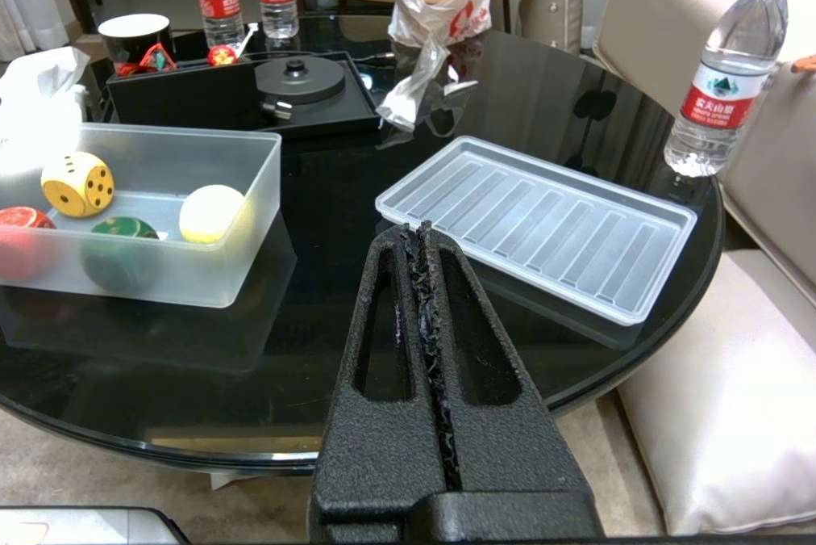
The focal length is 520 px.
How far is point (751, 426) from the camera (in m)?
0.672
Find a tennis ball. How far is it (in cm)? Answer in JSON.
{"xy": [212, 213], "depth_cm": 44.0}
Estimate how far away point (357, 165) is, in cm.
60.4
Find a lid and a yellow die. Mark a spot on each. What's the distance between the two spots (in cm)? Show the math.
Lid: pixel (539, 224), depth ≈ 51.1 cm
Yellow die: pixel (77, 183), depth ≈ 49.6 cm
Difference across the image ≈ 44.8 cm
Depth difference = 51.1 - 49.6 = 1.5 cm
Total distance = √(difference across the image² + depth difference²) = √(44.8² + 1.5²) = 44.8 cm
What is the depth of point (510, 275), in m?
0.463
